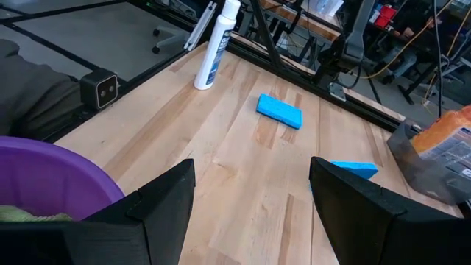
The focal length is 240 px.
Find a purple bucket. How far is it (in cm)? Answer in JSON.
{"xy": [53, 183], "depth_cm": 15.7}
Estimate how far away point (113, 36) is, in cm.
222.6
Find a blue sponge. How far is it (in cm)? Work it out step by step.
Location: (272, 107)
Edges: (258, 101), (301, 120)
Span in the image = √((301 − 258)² + (120 − 101)²) = 47 px
Real span ≈ 10.4 cm
Distance = focal length × real span ÷ span in the image = 240 × 10.4 ÷ 47 = 53.1 cm
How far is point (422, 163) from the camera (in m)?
0.522
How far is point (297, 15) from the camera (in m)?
1.530
